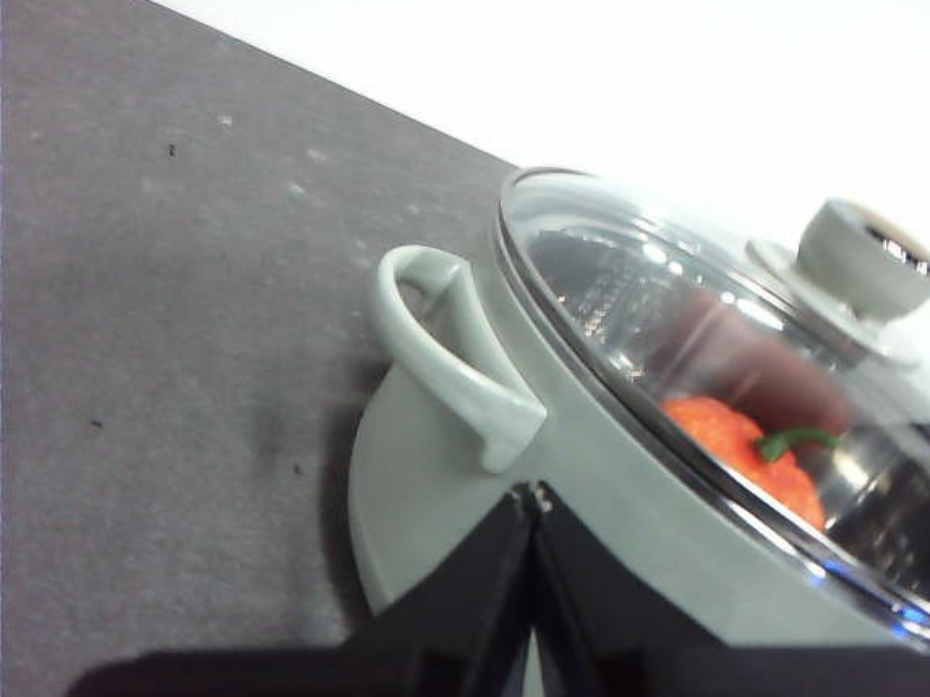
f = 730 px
How far ahead of the fingertips is the lid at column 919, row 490, measured along the gripper's pointing direction? A rough figure will do.
=> 155 mm.
What's the left-right separation from the fingertips to the lid? A rough figure will do.
=> Right by 162 mm.
